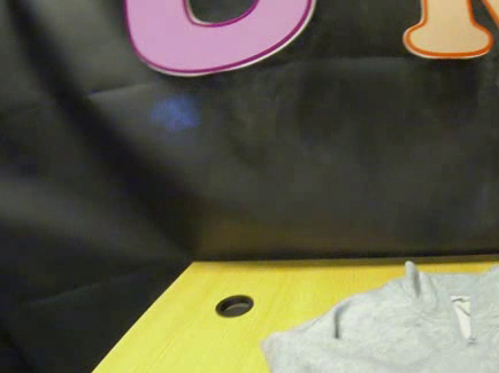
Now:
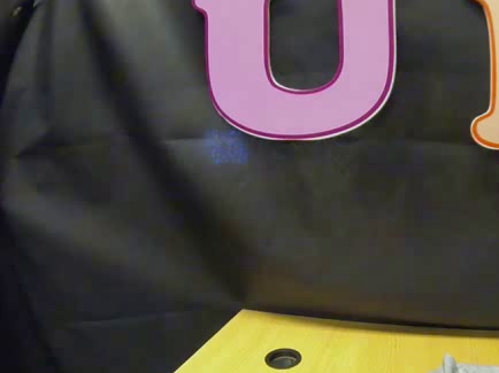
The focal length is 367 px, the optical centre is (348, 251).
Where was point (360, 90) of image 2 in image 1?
[280, 13]
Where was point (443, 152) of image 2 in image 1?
[377, 67]
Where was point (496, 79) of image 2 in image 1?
out of view
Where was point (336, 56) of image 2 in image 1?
out of view
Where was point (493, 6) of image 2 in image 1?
out of view
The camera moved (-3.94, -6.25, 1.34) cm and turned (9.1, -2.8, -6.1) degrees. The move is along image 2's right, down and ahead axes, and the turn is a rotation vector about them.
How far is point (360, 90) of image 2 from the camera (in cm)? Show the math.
Match in image 1: (280, 13)
Lens distortion: too large to triangulate
Estimated depth ≈ 38.7 cm
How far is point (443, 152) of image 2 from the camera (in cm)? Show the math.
Match in image 1: (377, 67)
Lens distortion: too large to triangulate
Estimated depth ≈ 41.1 cm
